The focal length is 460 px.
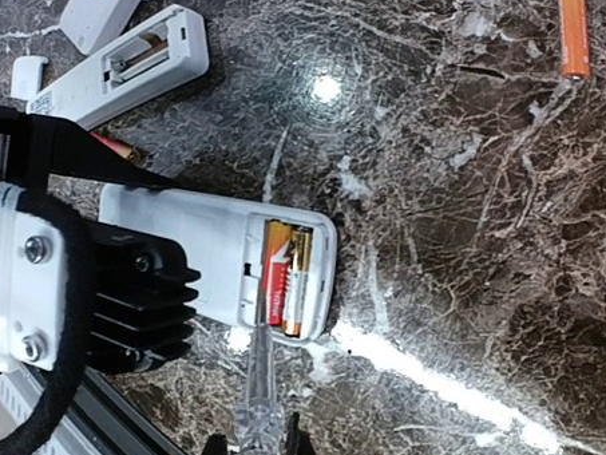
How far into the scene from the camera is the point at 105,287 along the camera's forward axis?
3.83 inches

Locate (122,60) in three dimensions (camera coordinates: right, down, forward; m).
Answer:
(-0.098, -0.092, 0.227)

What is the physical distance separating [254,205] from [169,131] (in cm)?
7.6

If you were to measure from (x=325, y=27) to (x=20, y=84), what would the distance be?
0.258 metres

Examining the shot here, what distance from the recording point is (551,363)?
14.6 cm

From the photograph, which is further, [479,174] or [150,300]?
[479,174]

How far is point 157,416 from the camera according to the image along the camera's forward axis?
0.777ft

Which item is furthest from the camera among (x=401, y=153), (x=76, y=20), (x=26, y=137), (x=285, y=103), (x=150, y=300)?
(x=76, y=20)

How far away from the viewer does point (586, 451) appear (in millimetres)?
138

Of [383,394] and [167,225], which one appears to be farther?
[167,225]

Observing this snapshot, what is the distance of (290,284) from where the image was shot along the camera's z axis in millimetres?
181

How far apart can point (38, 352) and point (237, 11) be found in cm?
17.9

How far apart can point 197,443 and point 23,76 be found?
0.956 feet

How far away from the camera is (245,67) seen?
20.4 cm

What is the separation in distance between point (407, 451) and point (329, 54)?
168 mm

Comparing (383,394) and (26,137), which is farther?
(383,394)

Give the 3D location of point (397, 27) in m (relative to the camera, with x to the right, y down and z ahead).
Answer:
(0.039, -0.080, 0.170)

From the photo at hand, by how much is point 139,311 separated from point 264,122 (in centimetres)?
12.2

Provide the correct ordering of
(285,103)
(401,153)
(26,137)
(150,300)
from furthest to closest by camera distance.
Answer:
(285,103), (401,153), (26,137), (150,300)

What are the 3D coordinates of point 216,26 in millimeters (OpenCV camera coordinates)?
(-42, -101, 212)

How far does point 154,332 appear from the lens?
102mm

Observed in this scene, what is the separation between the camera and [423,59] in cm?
16.6

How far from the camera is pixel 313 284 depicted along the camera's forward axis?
0.585 ft
